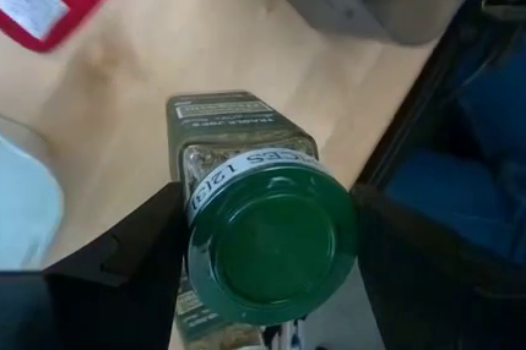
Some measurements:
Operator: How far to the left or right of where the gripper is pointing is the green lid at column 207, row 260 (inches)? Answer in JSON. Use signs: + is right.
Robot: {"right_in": -0.5}
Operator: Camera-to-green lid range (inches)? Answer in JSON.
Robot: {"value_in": 3.5}
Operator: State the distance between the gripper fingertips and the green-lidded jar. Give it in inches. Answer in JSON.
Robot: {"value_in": 0.8}
